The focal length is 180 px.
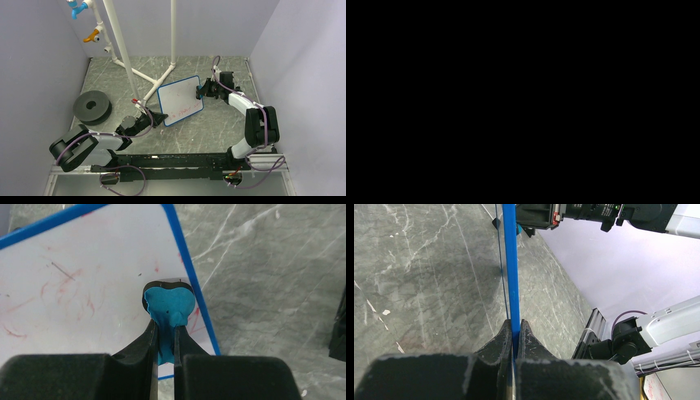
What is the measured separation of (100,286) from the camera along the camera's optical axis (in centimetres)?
13.1

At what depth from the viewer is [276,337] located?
0.189 meters

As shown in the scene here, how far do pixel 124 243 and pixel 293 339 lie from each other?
0.186 meters

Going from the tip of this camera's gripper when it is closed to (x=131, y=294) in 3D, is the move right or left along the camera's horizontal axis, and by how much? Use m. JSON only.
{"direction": "left", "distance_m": 0.029}

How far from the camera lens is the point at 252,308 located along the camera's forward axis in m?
0.202

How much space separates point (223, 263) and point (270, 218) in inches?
2.66

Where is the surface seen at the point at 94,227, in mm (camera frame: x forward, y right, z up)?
(106, -49, 44)

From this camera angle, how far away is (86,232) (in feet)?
0.351

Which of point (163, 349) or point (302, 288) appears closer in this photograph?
point (163, 349)

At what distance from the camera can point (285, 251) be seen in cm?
18.3

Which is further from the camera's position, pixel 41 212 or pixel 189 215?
pixel 41 212

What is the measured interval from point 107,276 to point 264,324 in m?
0.168

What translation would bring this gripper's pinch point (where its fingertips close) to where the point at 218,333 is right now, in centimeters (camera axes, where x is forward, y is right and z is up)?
(7.3, 5.9, -2.3)

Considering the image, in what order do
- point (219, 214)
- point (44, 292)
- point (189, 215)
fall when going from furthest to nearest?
1. point (189, 215)
2. point (219, 214)
3. point (44, 292)

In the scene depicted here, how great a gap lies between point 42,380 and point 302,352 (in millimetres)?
215

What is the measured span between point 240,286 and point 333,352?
0.102 metres

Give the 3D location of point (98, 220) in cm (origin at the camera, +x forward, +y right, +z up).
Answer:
(10.4, -4.6, 4.8)

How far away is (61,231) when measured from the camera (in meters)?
0.106

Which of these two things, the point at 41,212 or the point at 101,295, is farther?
the point at 41,212

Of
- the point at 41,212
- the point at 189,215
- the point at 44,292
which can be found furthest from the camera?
the point at 41,212

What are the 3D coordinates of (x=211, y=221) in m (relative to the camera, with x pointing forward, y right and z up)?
(0.223, 0.044, 0.101)

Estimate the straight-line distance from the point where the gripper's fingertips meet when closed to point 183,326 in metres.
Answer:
0.028

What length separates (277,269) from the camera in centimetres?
18.8

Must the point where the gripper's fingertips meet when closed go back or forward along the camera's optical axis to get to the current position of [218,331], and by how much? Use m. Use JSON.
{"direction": "forward", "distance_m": 0.073}

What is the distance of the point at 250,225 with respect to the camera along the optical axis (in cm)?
20.0

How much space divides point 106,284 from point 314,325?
0.643 ft

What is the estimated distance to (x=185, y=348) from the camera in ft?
0.284
